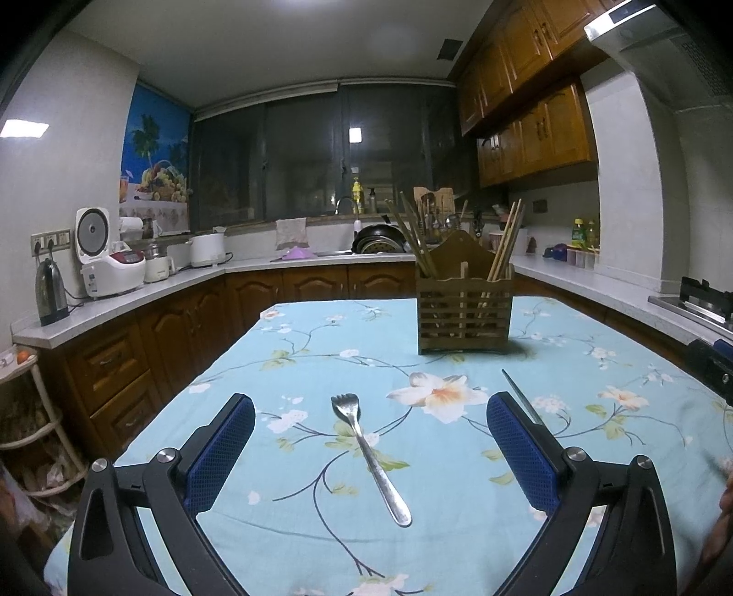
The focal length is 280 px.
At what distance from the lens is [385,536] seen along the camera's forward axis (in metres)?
0.139

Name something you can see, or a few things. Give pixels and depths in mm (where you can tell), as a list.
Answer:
- wok (378, 238): 1559 mm
- rice cooker (107, 262)
- range hood (665, 51)

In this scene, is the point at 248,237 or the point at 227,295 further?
the point at 248,237

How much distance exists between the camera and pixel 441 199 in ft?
6.275

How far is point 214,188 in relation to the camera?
6.096 ft

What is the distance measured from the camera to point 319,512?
6.23 inches

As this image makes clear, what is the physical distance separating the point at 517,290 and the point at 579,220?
62.7 cm

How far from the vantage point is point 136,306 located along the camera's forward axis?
28.31 inches

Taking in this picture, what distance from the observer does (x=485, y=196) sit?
204.2 centimetres

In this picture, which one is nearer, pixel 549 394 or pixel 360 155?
pixel 549 394

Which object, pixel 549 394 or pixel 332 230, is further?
pixel 332 230

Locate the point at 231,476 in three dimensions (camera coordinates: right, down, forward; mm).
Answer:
(-107, 127, 183)

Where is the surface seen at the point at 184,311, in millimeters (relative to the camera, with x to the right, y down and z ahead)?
(-774, -14, 1053)

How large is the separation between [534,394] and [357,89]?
2.450 metres

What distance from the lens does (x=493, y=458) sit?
0.637 ft

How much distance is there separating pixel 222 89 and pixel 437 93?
1.728 m

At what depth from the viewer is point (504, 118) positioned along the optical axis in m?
1.322

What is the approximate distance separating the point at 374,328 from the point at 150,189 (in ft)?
5.639
